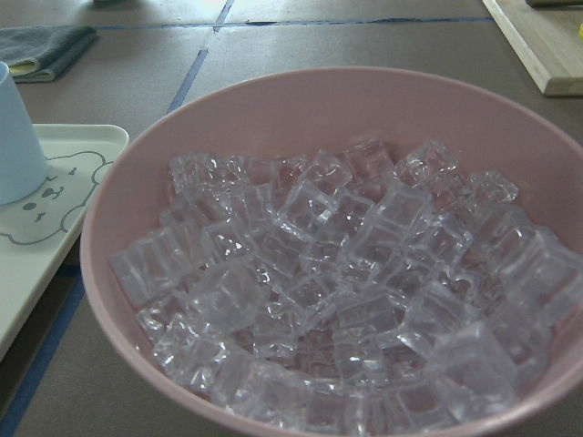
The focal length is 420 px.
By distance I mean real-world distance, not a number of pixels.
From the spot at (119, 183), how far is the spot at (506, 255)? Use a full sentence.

The vector from the spot at (119, 183) to the spot at (506, 255) has a length of 16.8 centimeters.

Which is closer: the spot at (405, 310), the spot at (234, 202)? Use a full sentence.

When the spot at (405, 310) and the spot at (234, 202) are compared by distance to the camera, the closer is the spot at (405, 310).

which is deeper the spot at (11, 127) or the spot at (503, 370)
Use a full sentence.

In terms of distance to the camera, between the spot at (11, 127) and the spot at (503, 370) the larger belongs to the spot at (11, 127).

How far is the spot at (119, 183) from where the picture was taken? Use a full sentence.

The estimated depth of the spot at (119, 183) from the camera is 18.3 centimeters.

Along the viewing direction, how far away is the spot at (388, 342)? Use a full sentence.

The distance from the camera to the spot at (388, 342) comes out to 16.4 centimeters.

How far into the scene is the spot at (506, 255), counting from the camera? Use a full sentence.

The distance between the lens and the spot at (506, 255) is 18.0 centimeters.

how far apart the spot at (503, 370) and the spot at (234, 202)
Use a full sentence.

The estimated distance from the spot at (234, 202) to the spot at (503, 370) is 13.1 centimeters.

